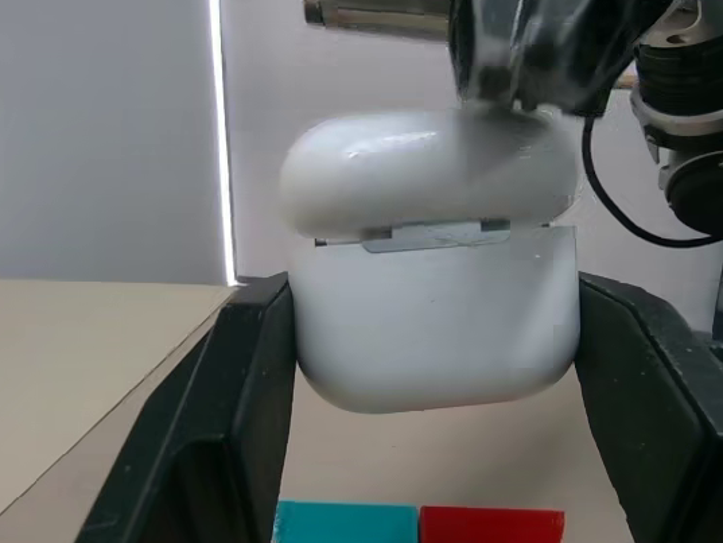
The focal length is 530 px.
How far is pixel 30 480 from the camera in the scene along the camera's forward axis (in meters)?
0.350

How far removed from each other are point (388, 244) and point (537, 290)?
25mm

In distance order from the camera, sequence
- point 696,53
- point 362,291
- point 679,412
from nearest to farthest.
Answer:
1. point 679,412
2. point 362,291
3. point 696,53

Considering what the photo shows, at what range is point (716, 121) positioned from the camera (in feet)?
0.790

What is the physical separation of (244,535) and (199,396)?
0.019 m

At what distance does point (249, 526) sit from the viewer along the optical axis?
67mm

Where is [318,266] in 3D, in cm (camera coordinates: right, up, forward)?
(-0.7, 0.1, 8.6)

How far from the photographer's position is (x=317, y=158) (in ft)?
0.259

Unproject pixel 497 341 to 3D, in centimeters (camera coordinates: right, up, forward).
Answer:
(2.2, -1.1, 8.4)

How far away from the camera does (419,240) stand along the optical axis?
84 mm

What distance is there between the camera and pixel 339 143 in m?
0.079

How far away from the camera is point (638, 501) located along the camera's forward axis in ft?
0.226

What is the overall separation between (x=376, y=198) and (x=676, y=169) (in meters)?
0.252

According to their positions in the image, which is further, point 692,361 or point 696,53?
point 696,53

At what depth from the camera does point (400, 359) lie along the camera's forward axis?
0.085 m

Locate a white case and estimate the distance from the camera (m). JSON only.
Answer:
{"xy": [432, 272], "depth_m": 0.084}

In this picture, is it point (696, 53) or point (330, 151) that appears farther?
point (696, 53)

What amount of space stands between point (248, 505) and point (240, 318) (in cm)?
2.5
